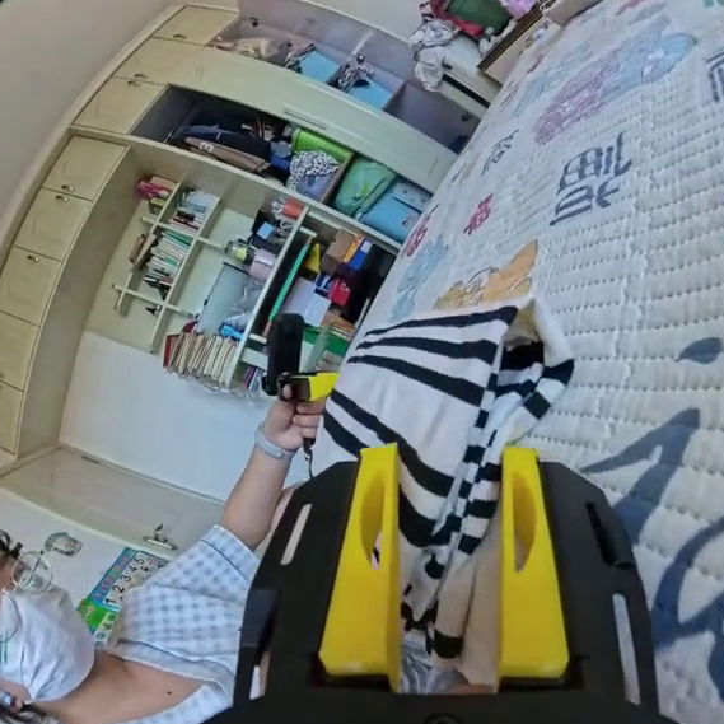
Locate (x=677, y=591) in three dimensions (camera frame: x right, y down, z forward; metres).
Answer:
(0.085, 0.059, 0.057)

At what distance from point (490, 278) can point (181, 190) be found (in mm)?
2971

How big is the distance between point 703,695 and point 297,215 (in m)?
2.566

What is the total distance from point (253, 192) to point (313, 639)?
2742 mm

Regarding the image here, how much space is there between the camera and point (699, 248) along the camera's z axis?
0.343 ft

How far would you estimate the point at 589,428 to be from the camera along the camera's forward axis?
0.127 m

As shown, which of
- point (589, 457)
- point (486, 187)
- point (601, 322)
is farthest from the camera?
point (486, 187)

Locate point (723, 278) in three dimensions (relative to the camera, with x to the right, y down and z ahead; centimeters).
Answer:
(12.8, -4.3, 8.9)

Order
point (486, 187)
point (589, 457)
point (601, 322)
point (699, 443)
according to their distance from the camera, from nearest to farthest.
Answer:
point (699, 443) → point (589, 457) → point (601, 322) → point (486, 187)

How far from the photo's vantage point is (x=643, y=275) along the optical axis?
0.133m

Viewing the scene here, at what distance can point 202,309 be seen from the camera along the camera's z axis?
2.580 m

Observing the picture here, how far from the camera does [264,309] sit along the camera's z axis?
2356mm

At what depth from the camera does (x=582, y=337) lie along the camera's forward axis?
0.157 m

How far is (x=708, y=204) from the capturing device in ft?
0.343

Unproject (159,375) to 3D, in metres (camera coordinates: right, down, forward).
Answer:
(-1.525, 0.029, 2.548)

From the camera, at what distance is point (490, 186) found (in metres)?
0.387

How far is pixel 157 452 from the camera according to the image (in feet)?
8.253

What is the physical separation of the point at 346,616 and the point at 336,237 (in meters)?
2.454

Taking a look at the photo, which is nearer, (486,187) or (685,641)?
(685,641)

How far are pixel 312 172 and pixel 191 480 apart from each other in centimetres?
232.7

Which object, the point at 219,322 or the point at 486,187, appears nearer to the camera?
the point at 486,187

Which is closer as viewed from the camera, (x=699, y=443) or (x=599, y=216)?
(x=699, y=443)

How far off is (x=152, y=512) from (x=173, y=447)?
1.958ft
